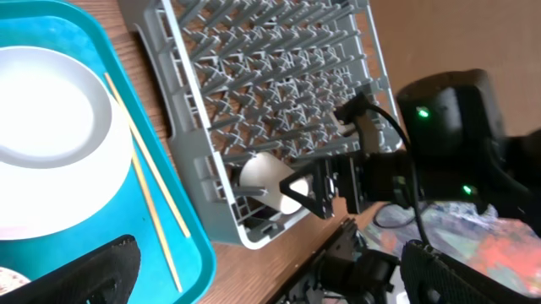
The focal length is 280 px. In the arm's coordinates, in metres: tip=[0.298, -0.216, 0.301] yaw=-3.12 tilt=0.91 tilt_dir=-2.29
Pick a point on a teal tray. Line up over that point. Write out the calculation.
Teal tray: pixel (58, 24)
Going straight down, the gripper lands at: (101, 211)
Gap right in the image ≈ -0.065 m
Gap up in the image ≈ 0.216 m
Image right, in the arm's axes = (cos(yaw), sin(yaw)) = (cos(-3.12), sin(-3.12)) = (-1.000, -0.022)
Image up, in the arm's axes = (-sin(yaw), cos(yaw)) = (0.022, -1.000)
Move = gap right * image right + gap up * image up = -0.065 * (-1.000, -0.022) + 0.216 * (0.022, -1.000) = (0.070, -0.215) m
Goal = tip + move = (0.298, -0.216) + (0.070, -0.215) = (0.368, -0.431) m
Distance to move = sqrt(0.070^2 + (-0.215)^2) = 0.226 m
Lined up already (within 0.02 m)? 0.226 >= 0.02, so no
